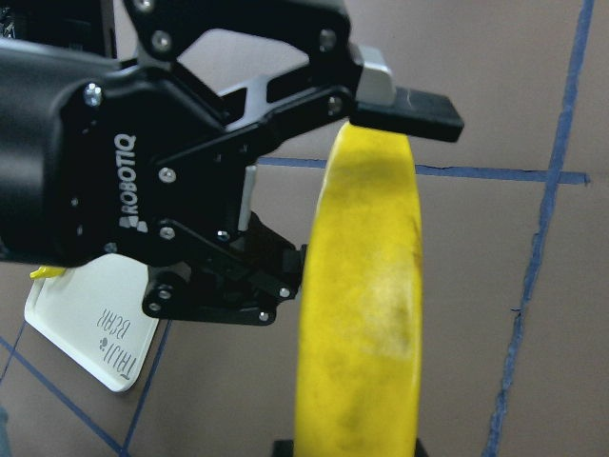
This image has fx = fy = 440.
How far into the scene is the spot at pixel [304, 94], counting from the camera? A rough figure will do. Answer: approximately 5 inches
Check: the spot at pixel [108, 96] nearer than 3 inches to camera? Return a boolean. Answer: false
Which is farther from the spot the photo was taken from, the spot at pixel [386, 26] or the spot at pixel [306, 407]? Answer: the spot at pixel [386, 26]
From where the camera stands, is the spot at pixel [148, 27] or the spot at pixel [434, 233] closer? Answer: the spot at pixel [148, 27]
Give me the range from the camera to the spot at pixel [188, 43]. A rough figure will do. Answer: approximately 5 inches
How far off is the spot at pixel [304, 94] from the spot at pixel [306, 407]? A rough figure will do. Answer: approximately 4 inches
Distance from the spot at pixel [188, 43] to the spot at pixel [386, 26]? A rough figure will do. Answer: approximately 17 inches
